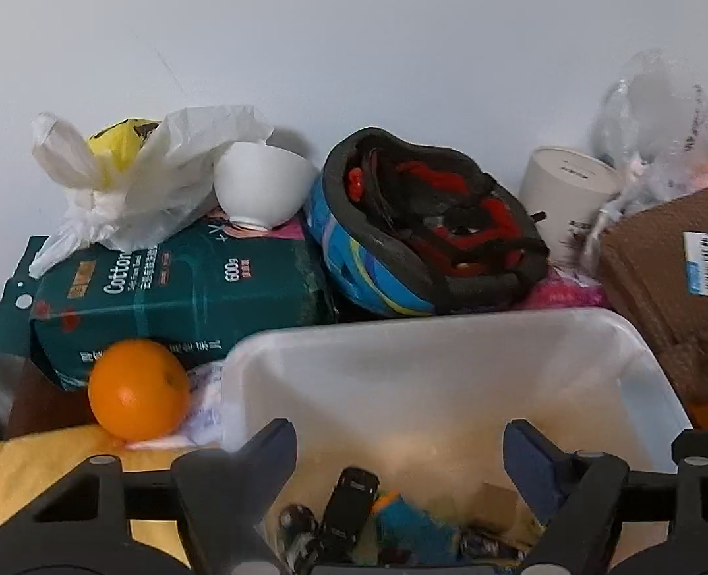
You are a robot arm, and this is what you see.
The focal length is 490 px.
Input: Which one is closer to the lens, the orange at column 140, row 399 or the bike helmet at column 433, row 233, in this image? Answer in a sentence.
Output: It's the orange.
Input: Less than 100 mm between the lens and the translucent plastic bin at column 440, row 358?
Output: no
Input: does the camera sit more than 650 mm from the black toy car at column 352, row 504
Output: no
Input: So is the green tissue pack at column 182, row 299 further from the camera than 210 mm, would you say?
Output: yes
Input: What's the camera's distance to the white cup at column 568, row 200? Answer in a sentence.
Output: Its depth is about 498 mm.
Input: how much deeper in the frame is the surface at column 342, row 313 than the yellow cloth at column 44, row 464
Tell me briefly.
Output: Estimated 168 mm.
